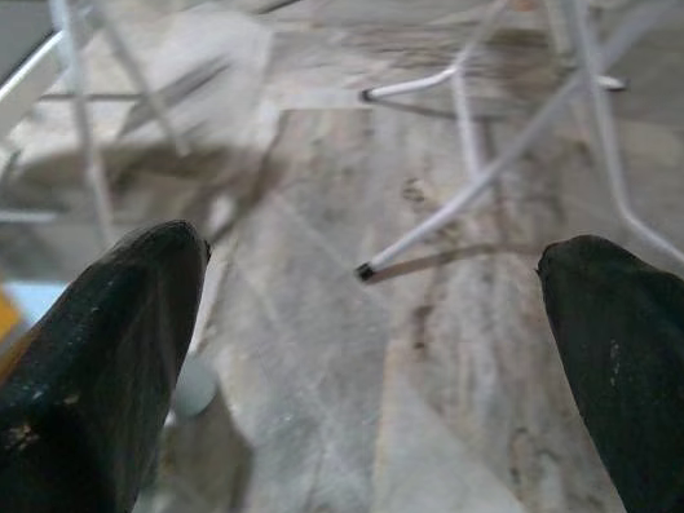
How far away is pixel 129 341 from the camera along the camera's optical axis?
6.7cm

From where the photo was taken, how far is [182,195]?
1.064 meters

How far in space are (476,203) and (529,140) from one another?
26.2 centimetres

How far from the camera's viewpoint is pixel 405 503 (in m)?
0.720

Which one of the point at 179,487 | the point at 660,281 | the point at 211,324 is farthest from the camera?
the point at 211,324

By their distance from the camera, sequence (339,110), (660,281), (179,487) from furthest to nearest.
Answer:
(339,110), (179,487), (660,281)

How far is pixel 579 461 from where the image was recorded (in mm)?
732

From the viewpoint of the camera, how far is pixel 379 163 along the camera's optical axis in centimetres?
109.2

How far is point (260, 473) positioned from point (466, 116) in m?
0.690

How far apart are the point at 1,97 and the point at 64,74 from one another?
13.3cm

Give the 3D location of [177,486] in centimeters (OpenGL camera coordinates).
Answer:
(-23.1, -32.3, -74.7)

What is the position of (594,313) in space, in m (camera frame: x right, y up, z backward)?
(0.039, -0.009, -0.082)

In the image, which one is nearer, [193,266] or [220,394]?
[193,266]

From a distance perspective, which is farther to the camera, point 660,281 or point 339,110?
point 339,110

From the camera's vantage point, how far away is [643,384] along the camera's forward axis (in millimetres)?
70

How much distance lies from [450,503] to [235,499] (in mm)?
293

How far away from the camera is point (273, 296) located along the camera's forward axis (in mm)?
915

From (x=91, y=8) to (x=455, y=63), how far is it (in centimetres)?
66.3

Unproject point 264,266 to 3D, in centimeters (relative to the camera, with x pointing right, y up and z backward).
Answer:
(-14.0, -1.9, -95.2)

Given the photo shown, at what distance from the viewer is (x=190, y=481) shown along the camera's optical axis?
749mm

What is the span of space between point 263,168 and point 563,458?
75.6 cm

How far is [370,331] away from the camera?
867mm
